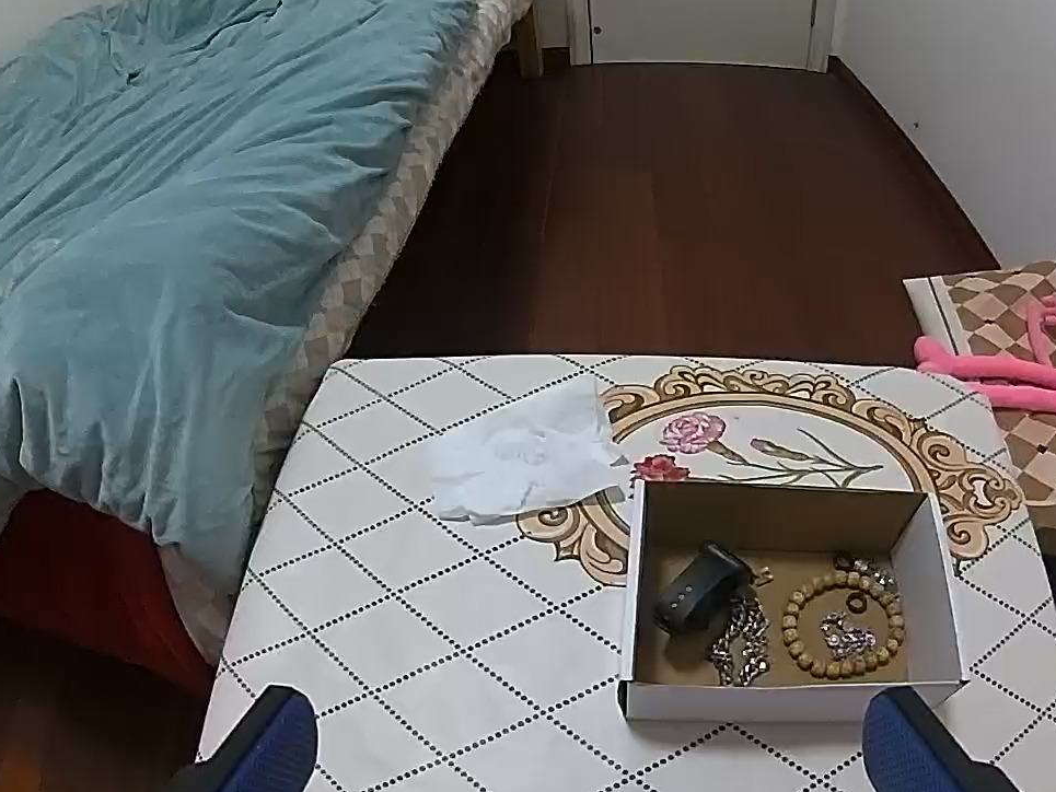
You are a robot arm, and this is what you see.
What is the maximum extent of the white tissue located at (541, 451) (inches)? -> About 5.1 in.
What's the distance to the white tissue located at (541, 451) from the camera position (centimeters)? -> Roughly 46.4 cm from the viewpoint.
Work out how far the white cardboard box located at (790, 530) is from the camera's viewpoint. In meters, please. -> 0.395 m or so.
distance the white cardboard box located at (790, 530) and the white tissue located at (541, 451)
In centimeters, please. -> 17.7 cm
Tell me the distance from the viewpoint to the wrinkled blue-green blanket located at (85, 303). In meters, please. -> The depth is 0.376 m.
